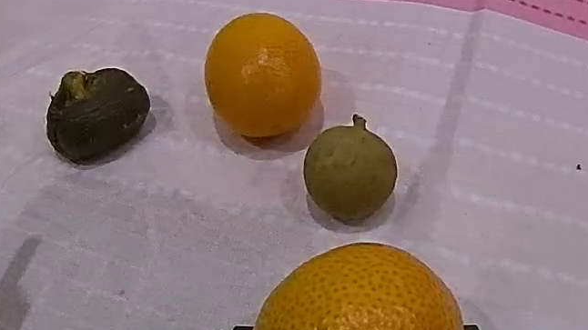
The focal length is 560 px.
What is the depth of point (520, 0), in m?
0.225
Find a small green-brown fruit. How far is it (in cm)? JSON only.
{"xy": [349, 171], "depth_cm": 14.0}
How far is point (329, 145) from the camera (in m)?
0.143
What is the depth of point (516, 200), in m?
0.156
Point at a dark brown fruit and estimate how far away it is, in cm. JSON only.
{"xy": [96, 125], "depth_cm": 16.0}
